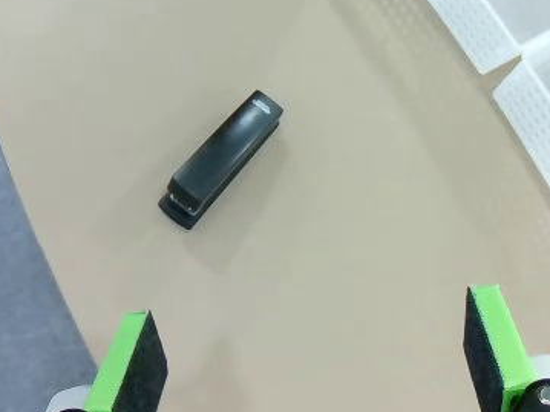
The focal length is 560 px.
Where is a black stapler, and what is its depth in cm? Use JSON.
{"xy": [221, 160], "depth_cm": 39.3}
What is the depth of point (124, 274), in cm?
40.6
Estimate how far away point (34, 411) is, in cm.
112.0
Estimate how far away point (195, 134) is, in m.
0.455
